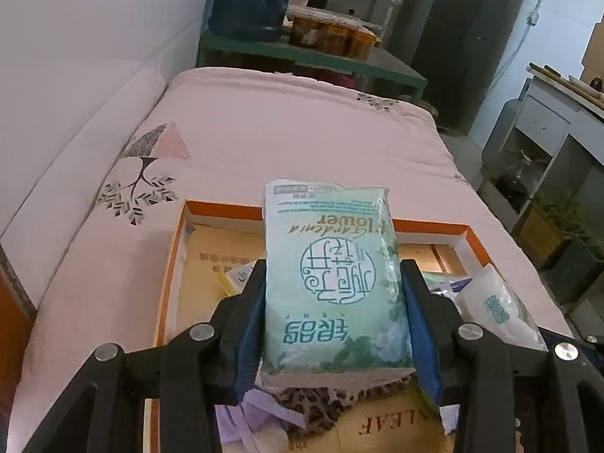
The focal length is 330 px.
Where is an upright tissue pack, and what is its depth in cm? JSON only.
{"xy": [333, 280], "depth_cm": 9.9}
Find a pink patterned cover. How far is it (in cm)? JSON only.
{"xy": [286, 140], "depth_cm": 46.8}
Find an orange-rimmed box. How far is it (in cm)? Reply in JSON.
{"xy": [168, 280], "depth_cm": 20.0}
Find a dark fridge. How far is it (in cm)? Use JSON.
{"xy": [460, 19], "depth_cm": 192.5}
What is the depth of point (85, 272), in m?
0.203
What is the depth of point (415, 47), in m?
2.002
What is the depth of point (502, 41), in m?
2.110
